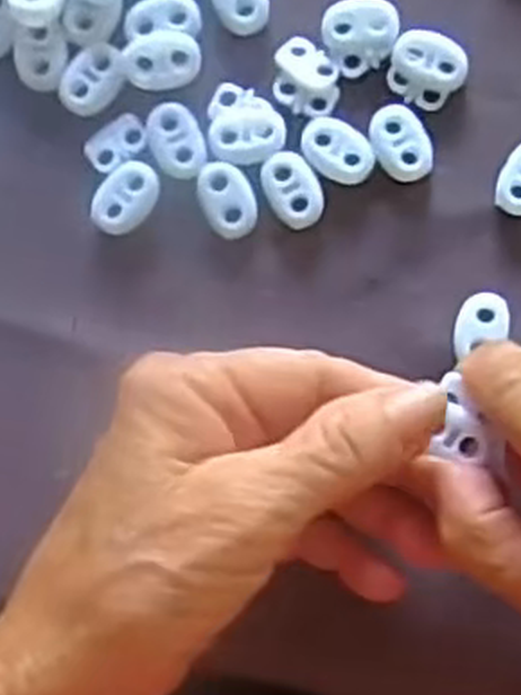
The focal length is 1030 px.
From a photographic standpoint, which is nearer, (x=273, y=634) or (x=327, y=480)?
(x=327, y=480)

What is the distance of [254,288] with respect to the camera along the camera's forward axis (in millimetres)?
308

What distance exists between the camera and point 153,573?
0.228 m

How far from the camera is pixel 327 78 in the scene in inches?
12.20

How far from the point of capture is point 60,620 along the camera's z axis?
23.3cm

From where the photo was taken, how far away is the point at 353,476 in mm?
235

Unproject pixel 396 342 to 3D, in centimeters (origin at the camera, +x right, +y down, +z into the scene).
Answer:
(4.0, -0.1, 30.1)

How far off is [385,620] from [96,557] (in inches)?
3.76

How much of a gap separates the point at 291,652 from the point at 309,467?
8.1cm

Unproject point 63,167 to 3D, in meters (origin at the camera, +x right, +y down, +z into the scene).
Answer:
(-0.057, -0.052, 0.315)

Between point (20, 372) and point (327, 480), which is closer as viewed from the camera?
point (327, 480)

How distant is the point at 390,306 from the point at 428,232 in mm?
24

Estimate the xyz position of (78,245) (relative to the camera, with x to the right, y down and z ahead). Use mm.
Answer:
(-53, -29, 314)

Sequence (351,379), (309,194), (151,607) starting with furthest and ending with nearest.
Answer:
(309,194) > (351,379) > (151,607)

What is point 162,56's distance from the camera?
1.023ft

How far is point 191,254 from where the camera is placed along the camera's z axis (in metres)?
0.310

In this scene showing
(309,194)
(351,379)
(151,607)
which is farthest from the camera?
(309,194)

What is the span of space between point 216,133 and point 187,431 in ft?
0.339

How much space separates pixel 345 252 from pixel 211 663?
125 millimetres

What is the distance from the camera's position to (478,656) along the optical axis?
0.285 metres

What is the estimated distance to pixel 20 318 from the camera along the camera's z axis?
31.5 centimetres

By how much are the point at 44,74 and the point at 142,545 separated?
0.503 feet

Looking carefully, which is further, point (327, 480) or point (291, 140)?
point (291, 140)
